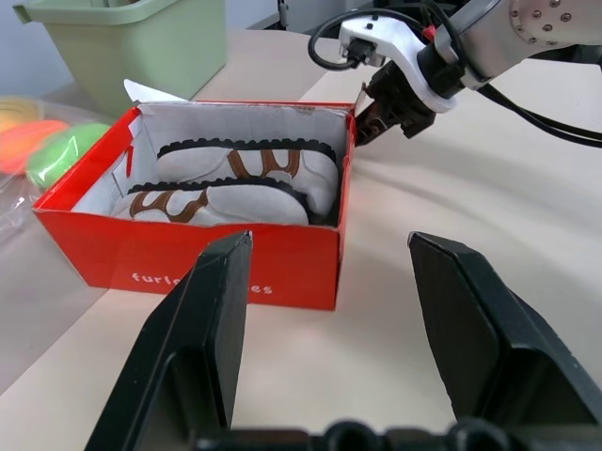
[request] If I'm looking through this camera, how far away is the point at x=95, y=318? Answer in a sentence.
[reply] I'd say 26.9 cm.
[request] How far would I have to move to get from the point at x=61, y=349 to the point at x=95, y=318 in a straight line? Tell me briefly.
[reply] About 2.9 cm apart.
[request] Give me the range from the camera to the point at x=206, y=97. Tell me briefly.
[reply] Somewhere near 54.0 cm.
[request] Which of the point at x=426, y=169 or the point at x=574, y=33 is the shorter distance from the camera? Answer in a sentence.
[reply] It's the point at x=574, y=33.
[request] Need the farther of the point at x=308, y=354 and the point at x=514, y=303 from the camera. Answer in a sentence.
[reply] I'd go with the point at x=308, y=354.
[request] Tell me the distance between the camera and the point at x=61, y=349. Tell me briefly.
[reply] 25.1 cm.
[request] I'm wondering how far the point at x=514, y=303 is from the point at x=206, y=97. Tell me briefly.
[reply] Approximately 54.4 cm.
